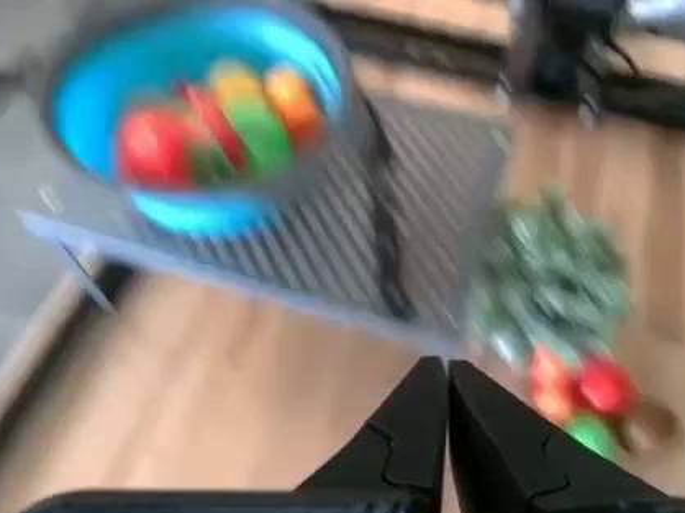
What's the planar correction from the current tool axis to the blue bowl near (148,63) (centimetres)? 19.4 centimeters left, 8.7 centimeters up
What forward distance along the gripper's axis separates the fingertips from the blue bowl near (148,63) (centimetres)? About 32.7 centimeters
